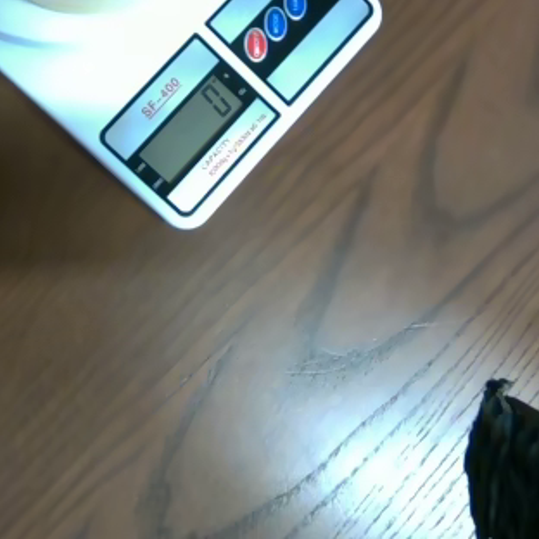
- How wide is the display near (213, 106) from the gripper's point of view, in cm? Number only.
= 2.0
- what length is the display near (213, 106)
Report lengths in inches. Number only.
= 2.0
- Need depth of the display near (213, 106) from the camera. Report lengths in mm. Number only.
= 263
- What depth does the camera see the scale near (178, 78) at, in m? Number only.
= 0.260
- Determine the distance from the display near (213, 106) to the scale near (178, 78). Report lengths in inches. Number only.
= 0.8
